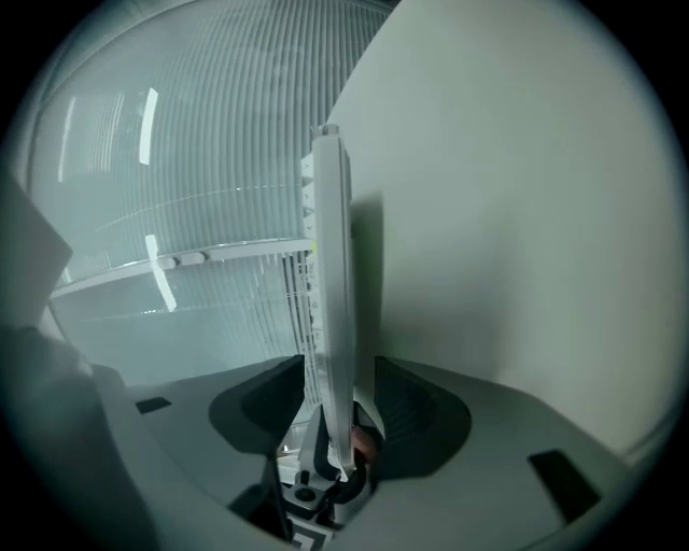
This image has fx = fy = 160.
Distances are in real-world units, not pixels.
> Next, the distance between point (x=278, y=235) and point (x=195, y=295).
32.5 cm
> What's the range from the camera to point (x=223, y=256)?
35.8 cm
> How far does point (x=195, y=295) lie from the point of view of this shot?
39.0 cm
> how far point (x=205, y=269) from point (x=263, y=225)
21.6 cm
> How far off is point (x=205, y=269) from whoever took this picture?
37.7 cm
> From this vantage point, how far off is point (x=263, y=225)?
39.2 cm
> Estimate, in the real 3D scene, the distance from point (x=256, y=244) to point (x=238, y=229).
7.1 cm
